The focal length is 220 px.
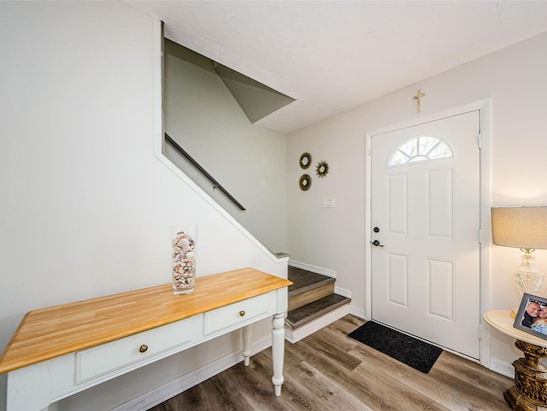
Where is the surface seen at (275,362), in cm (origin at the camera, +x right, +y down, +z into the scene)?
(3, 102, 145)

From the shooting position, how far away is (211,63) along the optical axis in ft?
9.40

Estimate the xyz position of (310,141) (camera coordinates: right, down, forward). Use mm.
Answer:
(539, -889, 3068)

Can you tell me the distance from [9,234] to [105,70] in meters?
0.98

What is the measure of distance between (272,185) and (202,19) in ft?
6.89

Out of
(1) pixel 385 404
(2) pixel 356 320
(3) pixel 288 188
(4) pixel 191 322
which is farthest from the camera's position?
(3) pixel 288 188

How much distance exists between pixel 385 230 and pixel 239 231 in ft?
5.01

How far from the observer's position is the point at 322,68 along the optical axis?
1890mm

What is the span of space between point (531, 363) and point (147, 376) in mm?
2343

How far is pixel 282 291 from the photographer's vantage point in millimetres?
1424

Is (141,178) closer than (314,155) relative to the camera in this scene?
Yes

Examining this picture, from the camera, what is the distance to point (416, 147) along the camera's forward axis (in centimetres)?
203

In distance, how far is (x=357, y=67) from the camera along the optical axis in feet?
6.04

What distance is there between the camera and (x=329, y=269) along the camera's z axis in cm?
280

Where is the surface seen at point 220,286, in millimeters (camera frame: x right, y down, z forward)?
(-321, 500, 1400)

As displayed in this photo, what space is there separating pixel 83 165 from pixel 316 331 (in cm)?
230

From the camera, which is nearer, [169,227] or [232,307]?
[232,307]

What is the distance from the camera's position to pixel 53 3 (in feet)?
4.03

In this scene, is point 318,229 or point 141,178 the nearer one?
point 141,178

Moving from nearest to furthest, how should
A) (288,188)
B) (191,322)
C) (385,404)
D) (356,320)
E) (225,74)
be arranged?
(191,322) → (385,404) → (356,320) → (225,74) → (288,188)

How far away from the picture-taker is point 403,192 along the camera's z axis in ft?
6.93

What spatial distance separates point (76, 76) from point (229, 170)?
5.77ft

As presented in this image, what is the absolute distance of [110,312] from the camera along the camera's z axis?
1089 mm
